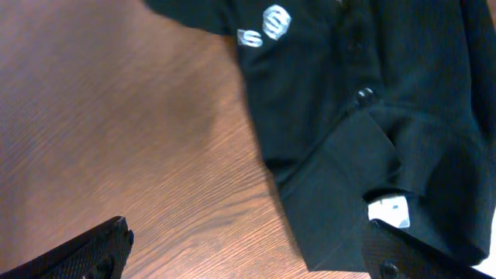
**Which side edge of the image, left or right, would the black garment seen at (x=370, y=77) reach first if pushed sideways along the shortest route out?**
Right

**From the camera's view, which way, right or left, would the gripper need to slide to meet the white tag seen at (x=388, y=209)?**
Right

